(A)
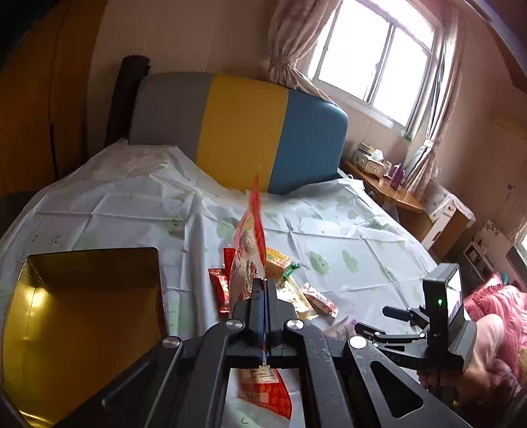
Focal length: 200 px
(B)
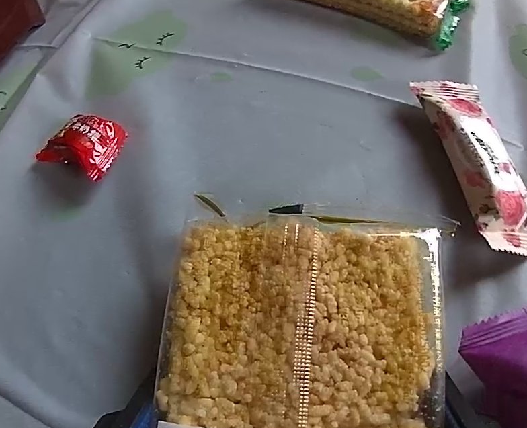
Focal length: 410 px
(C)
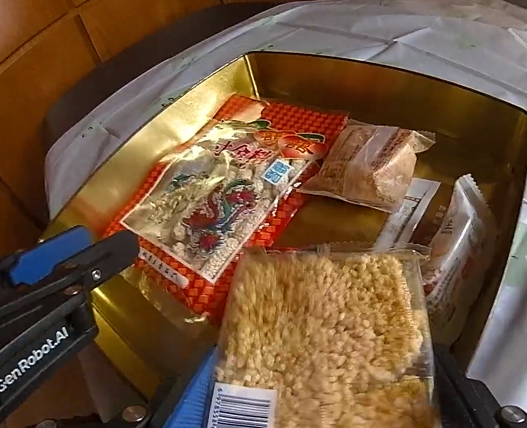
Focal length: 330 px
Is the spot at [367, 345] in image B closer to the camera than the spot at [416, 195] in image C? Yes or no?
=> yes
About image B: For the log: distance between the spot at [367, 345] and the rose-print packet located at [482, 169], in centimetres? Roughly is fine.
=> 8
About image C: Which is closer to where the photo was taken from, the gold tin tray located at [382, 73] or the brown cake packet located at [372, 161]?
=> brown cake packet
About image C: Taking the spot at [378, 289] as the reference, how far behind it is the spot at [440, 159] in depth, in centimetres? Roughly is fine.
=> 12
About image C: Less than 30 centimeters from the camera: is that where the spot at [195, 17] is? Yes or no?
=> no
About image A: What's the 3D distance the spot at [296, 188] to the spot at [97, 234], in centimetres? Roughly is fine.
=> 91
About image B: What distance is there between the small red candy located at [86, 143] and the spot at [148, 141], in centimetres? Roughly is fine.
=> 3
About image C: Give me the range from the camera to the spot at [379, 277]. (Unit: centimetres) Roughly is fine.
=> 11
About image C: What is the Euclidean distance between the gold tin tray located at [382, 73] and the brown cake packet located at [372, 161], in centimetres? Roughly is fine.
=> 10
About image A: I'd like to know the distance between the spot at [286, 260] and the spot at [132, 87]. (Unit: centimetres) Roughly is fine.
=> 109
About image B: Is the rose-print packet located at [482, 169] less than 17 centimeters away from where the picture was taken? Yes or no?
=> yes
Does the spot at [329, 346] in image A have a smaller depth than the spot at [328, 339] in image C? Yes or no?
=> yes
